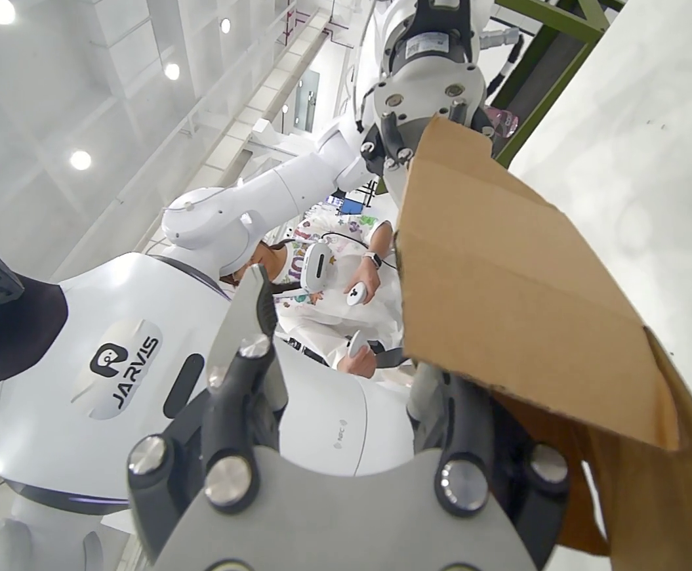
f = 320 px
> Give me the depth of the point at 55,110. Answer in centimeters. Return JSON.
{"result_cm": 340.7}
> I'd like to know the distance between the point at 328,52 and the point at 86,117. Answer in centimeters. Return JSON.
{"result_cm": 397.7}
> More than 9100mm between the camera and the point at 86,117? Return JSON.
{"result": false}
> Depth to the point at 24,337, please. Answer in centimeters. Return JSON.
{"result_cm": 32.7}
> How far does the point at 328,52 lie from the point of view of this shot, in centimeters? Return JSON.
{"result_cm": 531.0}
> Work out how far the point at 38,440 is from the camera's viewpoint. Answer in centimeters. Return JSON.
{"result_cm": 29.4}
